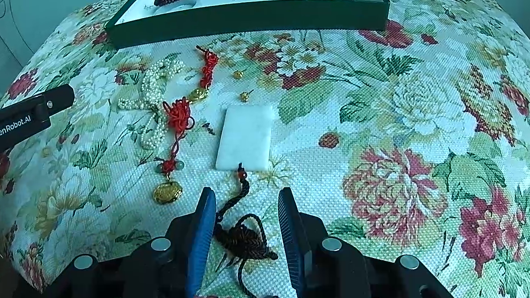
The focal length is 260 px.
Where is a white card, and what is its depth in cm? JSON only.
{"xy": [248, 124], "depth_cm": 18.9}
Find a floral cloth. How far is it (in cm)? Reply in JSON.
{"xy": [430, 138], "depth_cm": 15.8}
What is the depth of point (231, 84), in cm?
22.1
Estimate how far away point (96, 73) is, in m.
0.279
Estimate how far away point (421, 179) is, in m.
0.143
